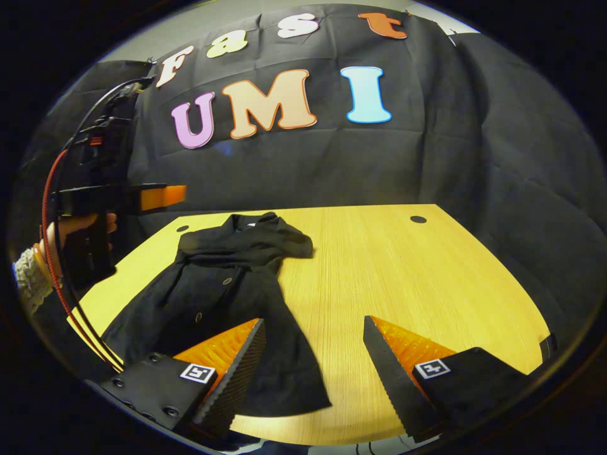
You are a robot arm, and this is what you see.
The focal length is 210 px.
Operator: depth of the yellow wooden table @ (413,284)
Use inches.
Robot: 12.2 in
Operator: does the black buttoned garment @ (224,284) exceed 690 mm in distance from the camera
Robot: No
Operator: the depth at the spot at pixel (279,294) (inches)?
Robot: 12.1 in
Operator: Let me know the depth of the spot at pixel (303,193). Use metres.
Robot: 0.811 m
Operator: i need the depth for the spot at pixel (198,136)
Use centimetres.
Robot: 76.1 cm
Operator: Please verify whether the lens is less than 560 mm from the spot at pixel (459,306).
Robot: Yes
